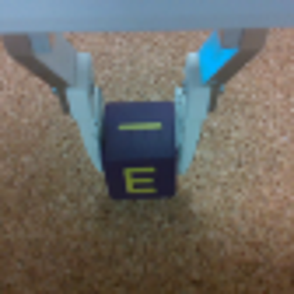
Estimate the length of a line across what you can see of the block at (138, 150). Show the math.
Real size ≈ 3.3 cm
Opposite edges: (103, 150), (173, 150)
Size in pixels = 173 - 103 = 70 px
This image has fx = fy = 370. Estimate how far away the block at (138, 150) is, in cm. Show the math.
Distance = focal length · real size / size in pixels = 370 · 3.3 / 70 = 17.4 cm
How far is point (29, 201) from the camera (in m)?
0.215
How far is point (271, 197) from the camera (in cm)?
21.4
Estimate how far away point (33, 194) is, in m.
0.218
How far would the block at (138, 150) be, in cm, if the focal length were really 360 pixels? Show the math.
Distance = focal length · real size / size in pixels = 360 · 3.3 / 70 = 17.0 cm
